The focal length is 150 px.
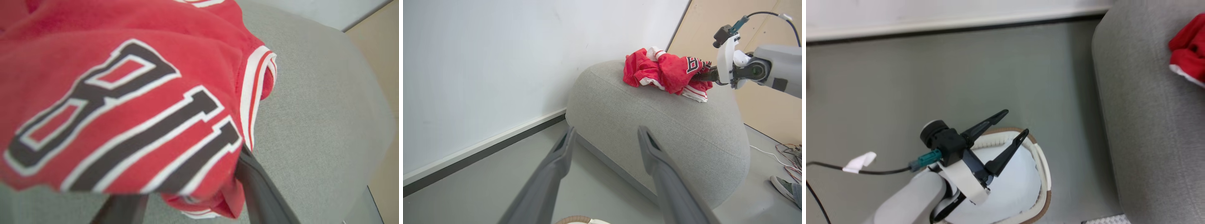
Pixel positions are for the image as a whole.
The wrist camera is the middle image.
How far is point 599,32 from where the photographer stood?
620mm

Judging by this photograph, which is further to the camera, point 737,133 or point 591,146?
point 591,146

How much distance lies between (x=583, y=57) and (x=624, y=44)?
315mm

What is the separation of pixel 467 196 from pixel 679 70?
64.7cm

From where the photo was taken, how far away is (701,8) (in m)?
1.231

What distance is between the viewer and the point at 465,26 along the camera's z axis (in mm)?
286

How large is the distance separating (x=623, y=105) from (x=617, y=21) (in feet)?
1.531

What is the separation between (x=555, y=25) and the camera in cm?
44.7

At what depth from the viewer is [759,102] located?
1.252 meters

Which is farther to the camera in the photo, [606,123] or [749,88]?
[749,88]

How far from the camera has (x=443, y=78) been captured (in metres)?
0.301

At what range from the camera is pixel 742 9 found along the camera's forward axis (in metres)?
1.089

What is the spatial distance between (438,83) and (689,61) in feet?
1.869

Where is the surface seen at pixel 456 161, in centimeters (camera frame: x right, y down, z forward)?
(-41.1, 11.8, 40.6)

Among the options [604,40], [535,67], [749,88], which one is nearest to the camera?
[535,67]

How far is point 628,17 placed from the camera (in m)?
0.716

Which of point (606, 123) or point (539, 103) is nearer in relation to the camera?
point (606, 123)

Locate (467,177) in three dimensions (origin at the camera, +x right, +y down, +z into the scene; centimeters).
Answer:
(-39.6, 17.0, 42.8)

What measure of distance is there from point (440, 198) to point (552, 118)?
0.417m

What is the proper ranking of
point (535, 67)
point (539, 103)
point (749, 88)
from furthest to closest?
point (749, 88), point (539, 103), point (535, 67)

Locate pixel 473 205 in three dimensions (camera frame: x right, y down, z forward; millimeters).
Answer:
(-340, 228, 379)

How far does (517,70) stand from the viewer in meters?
0.431

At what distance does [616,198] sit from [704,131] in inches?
13.70
